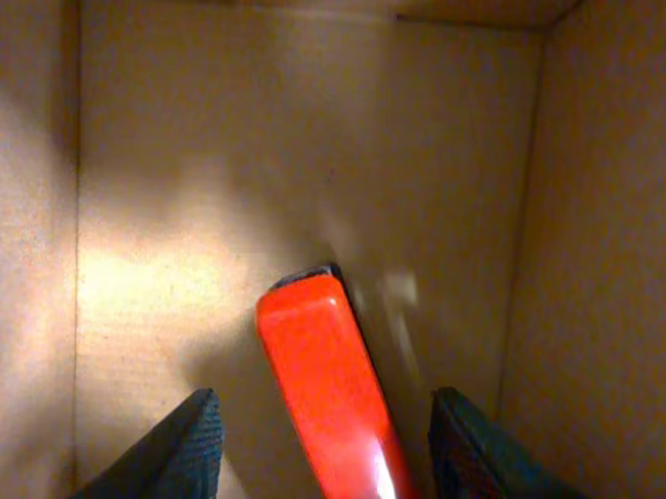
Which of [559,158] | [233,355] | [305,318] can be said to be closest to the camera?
[305,318]

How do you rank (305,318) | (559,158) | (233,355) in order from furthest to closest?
(233,355) → (559,158) → (305,318)

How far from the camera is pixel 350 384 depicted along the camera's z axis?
3.69 inches

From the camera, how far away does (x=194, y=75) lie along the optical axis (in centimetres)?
12.8

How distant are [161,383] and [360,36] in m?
0.119

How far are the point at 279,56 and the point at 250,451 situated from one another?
0.120 metres

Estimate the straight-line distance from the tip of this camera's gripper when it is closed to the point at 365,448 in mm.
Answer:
12

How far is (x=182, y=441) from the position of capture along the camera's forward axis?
0.231 feet

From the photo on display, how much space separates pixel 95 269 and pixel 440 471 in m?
0.110

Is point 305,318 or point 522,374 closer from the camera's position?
point 305,318

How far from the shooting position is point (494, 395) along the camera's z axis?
0.138 meters

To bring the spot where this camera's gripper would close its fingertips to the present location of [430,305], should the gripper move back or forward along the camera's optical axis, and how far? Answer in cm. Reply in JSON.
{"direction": "forward", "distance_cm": 4.0}

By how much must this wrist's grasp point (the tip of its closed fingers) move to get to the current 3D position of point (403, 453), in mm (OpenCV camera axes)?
(17, 11, 4)

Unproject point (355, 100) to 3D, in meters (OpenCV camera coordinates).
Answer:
(0.006, -0.042, 0.128)

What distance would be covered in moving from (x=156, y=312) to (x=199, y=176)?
0.043 metres

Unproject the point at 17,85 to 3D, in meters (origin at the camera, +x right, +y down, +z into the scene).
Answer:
(-0.075, -0.039, 0.105)

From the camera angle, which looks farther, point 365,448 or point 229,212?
point 229,212

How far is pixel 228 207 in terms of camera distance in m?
0.132

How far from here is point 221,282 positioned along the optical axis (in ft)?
0.441

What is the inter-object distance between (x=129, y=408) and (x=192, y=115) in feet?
0.301

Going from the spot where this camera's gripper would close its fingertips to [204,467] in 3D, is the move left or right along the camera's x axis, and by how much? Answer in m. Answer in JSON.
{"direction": "left", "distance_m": 0.022}

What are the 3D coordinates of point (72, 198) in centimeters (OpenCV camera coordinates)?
(-7.5, -1.5, 12.9)

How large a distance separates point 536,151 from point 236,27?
0.299 feet

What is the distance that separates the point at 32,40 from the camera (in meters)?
0.109

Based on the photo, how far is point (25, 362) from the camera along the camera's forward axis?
116 mm

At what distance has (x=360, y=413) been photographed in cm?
9.5

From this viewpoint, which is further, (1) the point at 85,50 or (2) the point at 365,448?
(1) the point at 85,50
